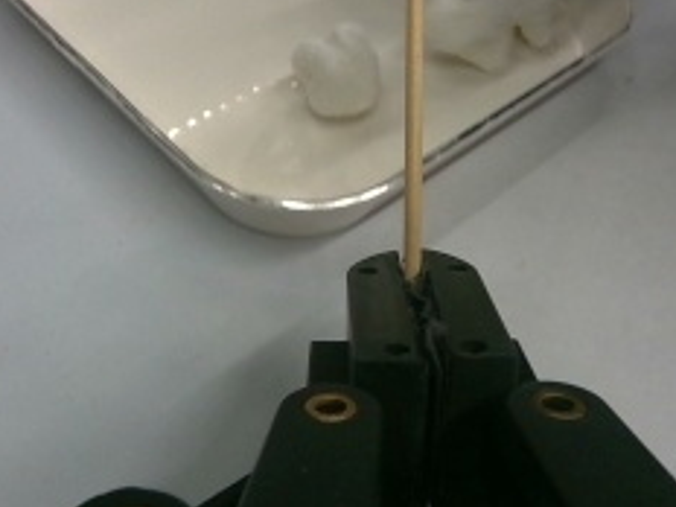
1. To reach the shallow white tray at (176, 16) from the image centre, should the gripper move away from or towards the image's right edge? Answer in JSON.
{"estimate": "away from"}
2. Where would you grab the shallow white tray at (176, 16), its right or left side, to pull it out toward the nearest side edge of the image? Answer in JSON.
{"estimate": "left"}
